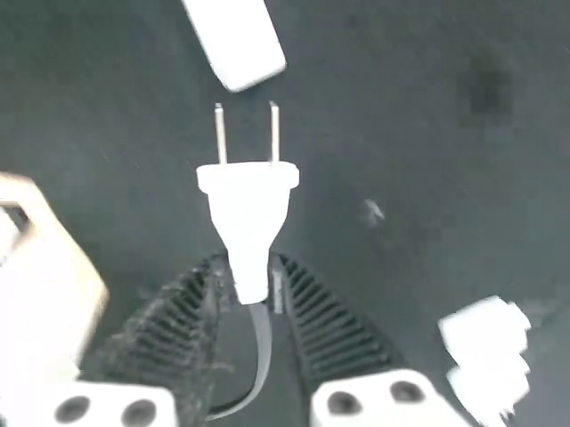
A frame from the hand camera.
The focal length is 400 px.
Can you tell if pixel (423,231) is more than 10 cm away from the camera? Reply YES or NO.
YES.
Now find how far the plug at (247,200) is from the socket at (233,37). No need to be exact.
Approx. 10 cm.
how much further back is the socket at (233,37) compared to the plug at (247,200)
No need to be exact.
Approx. 7 cm.
Where along the depth axis is pixel (481,177), counting from the camera? No need to be exact.
Approx. 26 cm.
What's the range from the camera to pixel (434,86)? No need to be exact.
Approx. 23 cm.
does pixel (230,102) exceed 30 cm in distance from the camera
Reply YES or NO.
NO.
Tell me: pixel (327,200) or pixel (86,192), which is nearer the camera?
Pixel (86,192).
